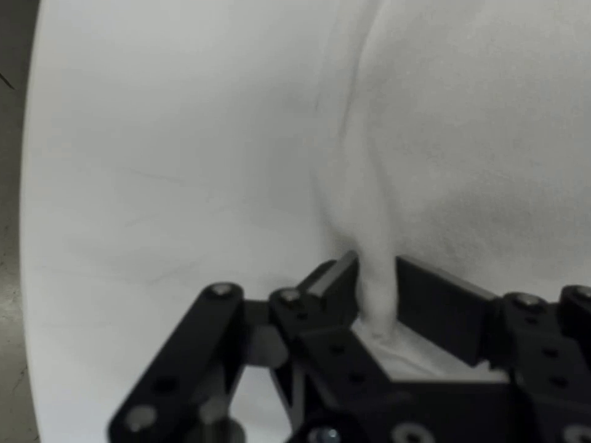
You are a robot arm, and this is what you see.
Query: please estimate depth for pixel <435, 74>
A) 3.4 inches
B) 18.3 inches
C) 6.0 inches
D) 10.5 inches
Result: C) 6.0 inches
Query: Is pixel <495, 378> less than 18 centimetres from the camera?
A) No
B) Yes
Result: B) Yes
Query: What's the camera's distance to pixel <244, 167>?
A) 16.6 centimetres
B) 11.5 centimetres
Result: A) 16.6 centimetres
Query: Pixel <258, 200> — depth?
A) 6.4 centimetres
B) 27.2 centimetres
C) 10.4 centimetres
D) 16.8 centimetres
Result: D) 16.8 centimetres
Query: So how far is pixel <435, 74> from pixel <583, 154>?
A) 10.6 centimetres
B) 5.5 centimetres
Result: B) 5.5 centimetres
